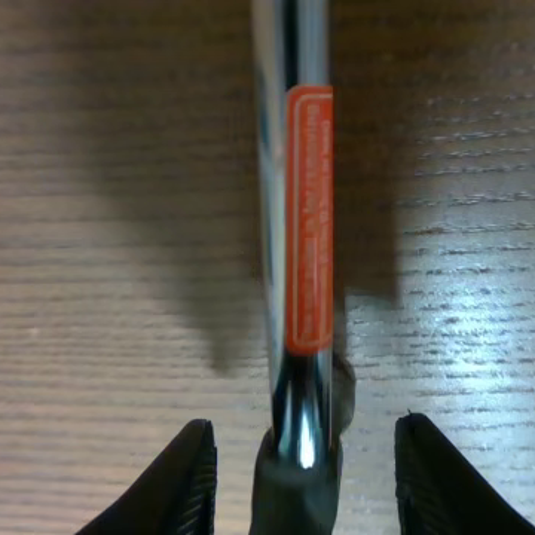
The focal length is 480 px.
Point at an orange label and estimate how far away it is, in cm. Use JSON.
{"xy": [311, 97], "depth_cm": 5.7}
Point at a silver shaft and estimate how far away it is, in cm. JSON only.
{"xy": [292, 21], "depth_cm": 5.4}
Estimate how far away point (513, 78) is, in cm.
7.8
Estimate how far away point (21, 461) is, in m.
0.136
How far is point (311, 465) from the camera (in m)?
0.074
